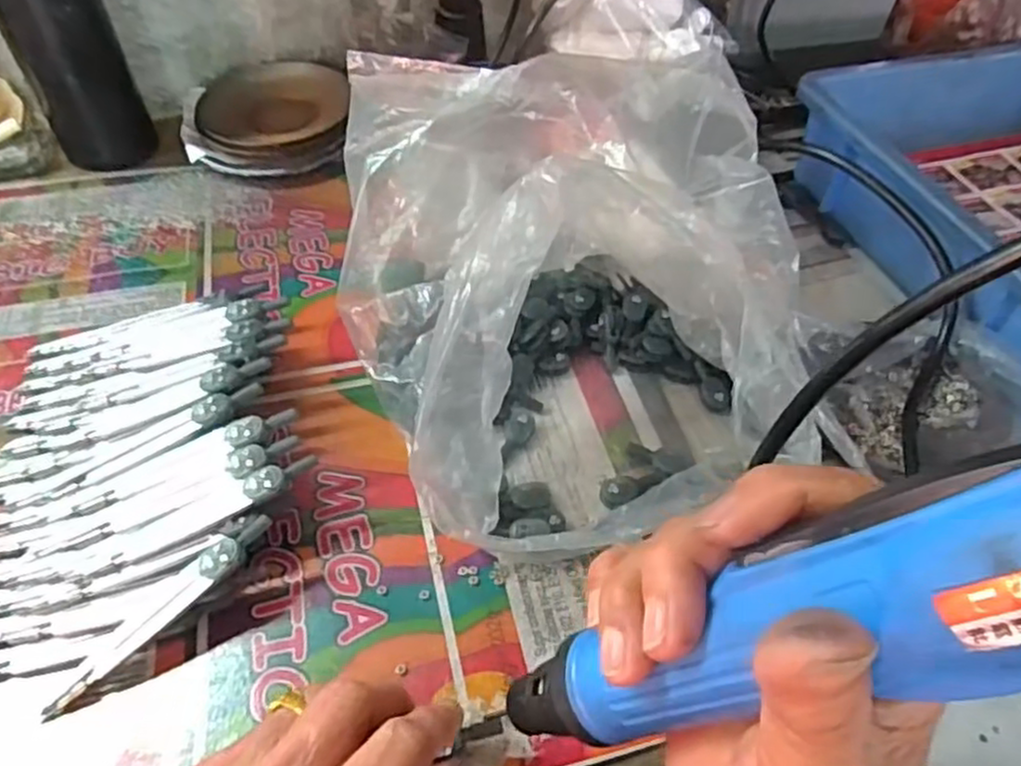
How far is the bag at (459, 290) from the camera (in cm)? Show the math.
Endpoints: (551, 53), (551, 559)
Physical span ≈ 27.8 cm
Apparent span = 559 − 53 = 506 px
Focal length ≈ 710 px
Distance = focal length × physical span / apparent span = 710 × 27.8 / 506 = 39.0 cm
